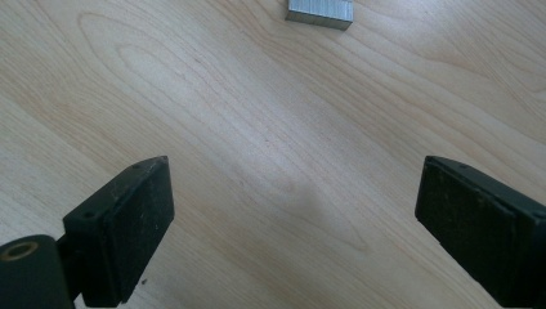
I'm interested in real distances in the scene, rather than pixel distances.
the spot at (17, 122) distance from the spot at (188, 39): 8.0 cm
distance from camera to the spot at (277, 131): 13.8 cm
the spot at (461, 205) vs the spot at (188, 39) farther: the spot at (188, 39)
